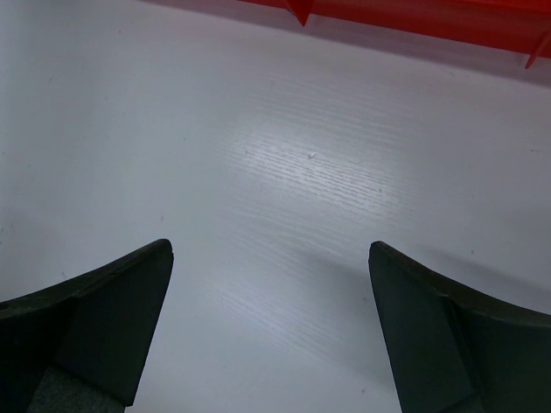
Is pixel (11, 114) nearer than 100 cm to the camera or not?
Yes.
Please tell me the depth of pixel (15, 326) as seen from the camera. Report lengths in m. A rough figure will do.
About 0.06 m.
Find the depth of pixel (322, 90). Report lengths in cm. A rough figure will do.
About 25 cm.
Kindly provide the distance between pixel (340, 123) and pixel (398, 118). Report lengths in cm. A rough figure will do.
About 4 cm.
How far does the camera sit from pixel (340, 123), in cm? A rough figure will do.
About 24 cm.
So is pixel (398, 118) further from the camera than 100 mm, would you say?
Yes.
